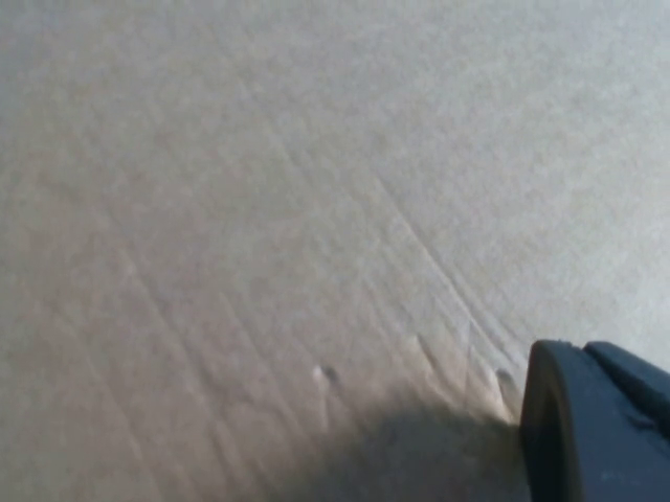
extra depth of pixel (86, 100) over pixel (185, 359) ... 2 cm
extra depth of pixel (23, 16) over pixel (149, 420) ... 4 cm
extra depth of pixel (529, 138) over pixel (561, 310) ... 3 cm
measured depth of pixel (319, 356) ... 11 cm
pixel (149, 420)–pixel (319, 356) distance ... 3 cm
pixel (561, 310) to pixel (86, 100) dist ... 10 cm
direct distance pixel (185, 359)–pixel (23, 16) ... 8 cm
